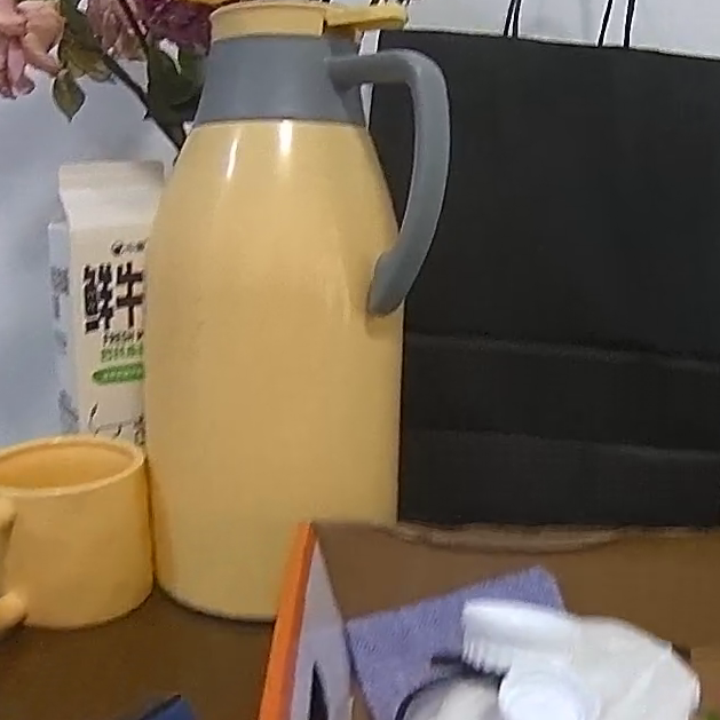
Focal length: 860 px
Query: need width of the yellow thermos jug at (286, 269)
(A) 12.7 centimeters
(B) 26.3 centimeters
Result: (A) 12.7 centimeters
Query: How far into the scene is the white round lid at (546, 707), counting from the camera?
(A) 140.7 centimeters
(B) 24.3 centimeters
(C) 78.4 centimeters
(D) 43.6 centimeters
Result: (B) 24.3 centimeters
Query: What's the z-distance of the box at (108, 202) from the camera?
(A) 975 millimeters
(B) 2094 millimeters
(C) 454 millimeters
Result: (C) 454 millimeters
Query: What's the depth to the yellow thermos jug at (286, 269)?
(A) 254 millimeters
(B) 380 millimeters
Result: (B) 380 millimeters
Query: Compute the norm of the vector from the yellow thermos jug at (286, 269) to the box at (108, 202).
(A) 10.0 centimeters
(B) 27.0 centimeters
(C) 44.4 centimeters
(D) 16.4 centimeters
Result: (D) 16.4 centimeters
